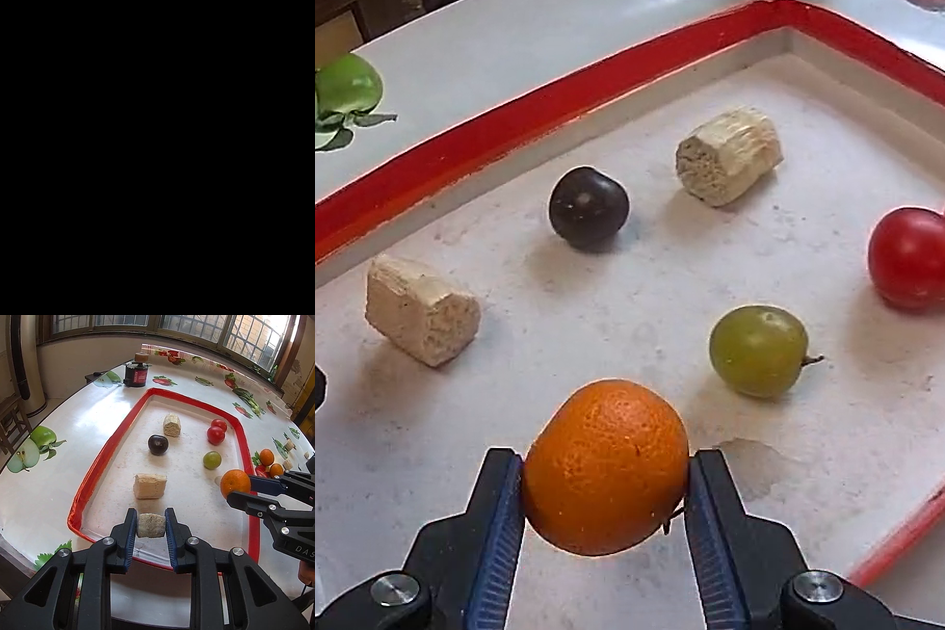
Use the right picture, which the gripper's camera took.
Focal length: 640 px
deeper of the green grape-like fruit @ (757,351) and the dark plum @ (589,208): the dark plum
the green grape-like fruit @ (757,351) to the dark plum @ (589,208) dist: 8 cm
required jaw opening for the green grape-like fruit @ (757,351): 3 cm
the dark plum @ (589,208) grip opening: 3 cm
